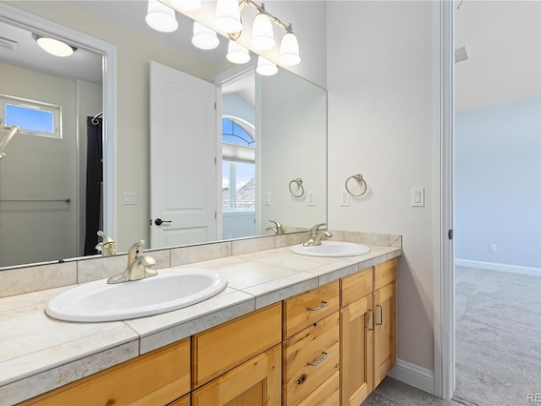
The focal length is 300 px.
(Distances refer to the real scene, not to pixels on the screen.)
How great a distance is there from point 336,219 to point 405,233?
19.7 inches

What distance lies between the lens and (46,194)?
3.55 feet

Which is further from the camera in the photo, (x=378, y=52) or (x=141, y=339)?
(x=378, y=52)

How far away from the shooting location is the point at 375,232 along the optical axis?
76.1 inches

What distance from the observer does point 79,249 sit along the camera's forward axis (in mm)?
1138

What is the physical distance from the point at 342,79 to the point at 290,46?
489 mm

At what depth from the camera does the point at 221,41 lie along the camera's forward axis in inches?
63.3

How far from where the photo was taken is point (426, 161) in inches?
67.2

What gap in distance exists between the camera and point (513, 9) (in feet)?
7.57

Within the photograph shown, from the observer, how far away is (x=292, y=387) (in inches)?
43.5

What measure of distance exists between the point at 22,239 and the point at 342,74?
203cm

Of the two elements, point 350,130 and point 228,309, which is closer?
point 228,309

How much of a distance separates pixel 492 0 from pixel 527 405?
109 inches

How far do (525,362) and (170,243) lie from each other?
7.87 ft

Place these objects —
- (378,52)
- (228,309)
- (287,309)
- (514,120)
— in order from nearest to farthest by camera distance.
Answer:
(228,309) < (287,309) < (378,52) < (514,120)

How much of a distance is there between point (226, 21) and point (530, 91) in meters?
4.41

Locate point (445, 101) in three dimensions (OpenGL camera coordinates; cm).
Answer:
(99, 57, -163)

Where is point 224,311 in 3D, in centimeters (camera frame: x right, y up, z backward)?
(-13, -31, -87)

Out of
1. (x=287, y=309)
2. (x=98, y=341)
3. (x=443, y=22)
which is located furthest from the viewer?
(x=443, y=22)

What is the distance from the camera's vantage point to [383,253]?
5.39 ft

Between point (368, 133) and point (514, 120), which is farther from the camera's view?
point (514, 120)

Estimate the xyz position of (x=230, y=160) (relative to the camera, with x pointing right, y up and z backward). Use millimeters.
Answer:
(-224, 243, -1715)

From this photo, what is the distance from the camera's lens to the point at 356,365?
1.46m
